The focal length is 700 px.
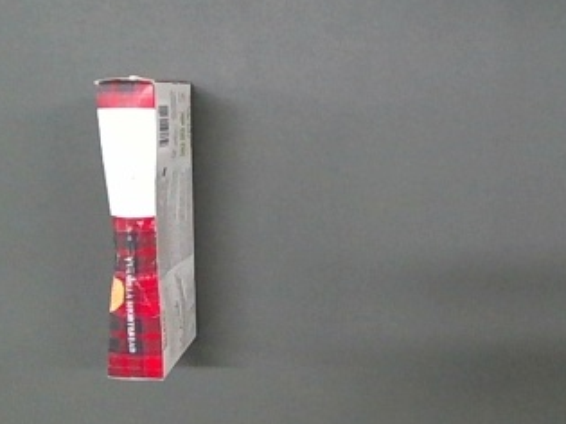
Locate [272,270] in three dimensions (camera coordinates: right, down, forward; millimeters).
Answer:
(-7, 48, 568)

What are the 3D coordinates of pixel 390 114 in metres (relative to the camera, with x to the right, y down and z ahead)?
(0.085, -0.076, 0.538)

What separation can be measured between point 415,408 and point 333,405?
70 millimetres

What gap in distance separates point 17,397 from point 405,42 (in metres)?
0.435

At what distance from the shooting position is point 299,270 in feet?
1.857

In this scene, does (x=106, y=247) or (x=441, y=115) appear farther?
(x=106, y=247)

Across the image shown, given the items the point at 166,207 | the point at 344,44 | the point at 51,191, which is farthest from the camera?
the point at 51,191

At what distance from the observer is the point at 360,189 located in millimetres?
551

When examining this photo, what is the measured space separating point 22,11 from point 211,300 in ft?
0.867

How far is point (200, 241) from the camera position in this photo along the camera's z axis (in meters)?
0.572

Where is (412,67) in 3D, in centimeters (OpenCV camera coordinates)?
(10.0, -11.0, 52.9)

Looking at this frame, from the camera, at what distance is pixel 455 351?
564 millimetres

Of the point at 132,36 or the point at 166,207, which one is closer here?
the point at 166,207

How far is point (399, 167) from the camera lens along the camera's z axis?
1.786 ft

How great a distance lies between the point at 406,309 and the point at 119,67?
29.5cm

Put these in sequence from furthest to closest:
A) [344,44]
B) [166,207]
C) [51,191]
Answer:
1. [51,191]
2. [344,44]
3. [166,207]

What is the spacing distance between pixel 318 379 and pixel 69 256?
22.8 centimetres

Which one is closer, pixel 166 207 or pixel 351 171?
pixel 166 207

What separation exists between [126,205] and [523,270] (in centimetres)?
31.0

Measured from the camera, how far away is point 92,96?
563mm

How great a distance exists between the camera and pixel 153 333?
485mm

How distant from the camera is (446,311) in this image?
55.9 cm

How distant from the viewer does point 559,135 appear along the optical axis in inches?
20.66
